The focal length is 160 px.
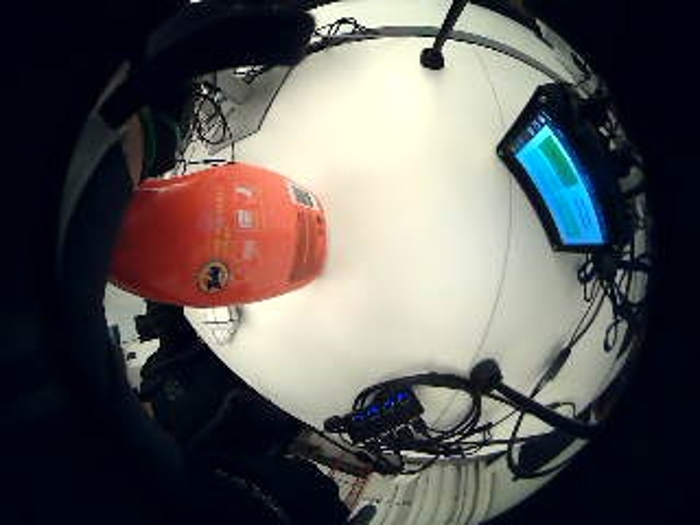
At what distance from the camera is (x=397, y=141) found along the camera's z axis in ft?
0.516

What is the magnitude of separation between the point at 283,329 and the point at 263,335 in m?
0.054

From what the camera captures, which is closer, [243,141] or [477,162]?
[477,162]

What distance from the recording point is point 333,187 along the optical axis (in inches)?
7.11

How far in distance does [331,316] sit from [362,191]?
5.74 inches

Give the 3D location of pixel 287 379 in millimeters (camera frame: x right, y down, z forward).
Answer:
(-112, 211, 218)

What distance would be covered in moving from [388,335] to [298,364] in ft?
0.485

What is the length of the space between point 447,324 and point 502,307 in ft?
0.201

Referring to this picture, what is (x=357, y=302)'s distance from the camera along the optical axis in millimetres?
175

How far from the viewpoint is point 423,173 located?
0.491 ft

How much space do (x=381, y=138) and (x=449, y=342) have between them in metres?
0.234

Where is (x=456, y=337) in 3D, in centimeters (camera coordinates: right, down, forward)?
(10.4, 8.8, 14.1)

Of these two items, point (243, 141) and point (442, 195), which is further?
point (243, 141)

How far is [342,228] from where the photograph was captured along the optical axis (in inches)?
7.03

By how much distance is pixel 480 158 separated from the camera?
0.129m

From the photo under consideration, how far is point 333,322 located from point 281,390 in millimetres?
206

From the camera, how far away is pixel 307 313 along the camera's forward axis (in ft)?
0.649

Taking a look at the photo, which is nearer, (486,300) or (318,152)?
(486,300)

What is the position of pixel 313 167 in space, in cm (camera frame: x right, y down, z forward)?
(-5.2, -10.7, 18.9)

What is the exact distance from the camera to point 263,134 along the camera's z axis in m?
0.222

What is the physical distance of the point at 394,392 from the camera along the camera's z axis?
0.485 ft
